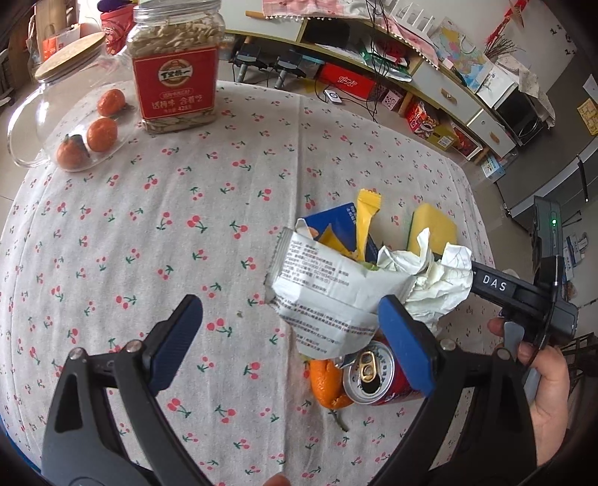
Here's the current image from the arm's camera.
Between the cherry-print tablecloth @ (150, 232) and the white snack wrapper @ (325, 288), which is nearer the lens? the white snack wrapper
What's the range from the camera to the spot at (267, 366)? approx. 151 mm
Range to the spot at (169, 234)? approx. 172 mm
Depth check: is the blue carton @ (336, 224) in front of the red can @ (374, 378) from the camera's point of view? no
